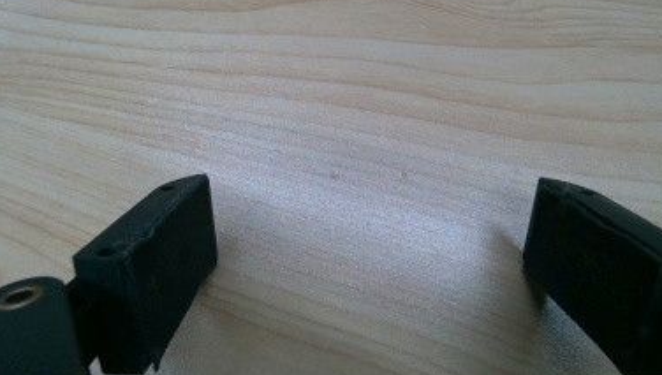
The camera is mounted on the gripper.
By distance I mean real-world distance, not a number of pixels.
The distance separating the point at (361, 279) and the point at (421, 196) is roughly 0.029 m.
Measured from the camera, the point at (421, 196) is 0.108 m away.
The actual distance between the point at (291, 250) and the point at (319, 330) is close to 0.021 m.
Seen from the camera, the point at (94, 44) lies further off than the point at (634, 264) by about 0.075 m.
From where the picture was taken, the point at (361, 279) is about 0.098 m away.
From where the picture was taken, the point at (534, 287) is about 0.096 m away.
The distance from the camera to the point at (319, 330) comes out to 0.093 m.
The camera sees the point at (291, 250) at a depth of 0.101 m.
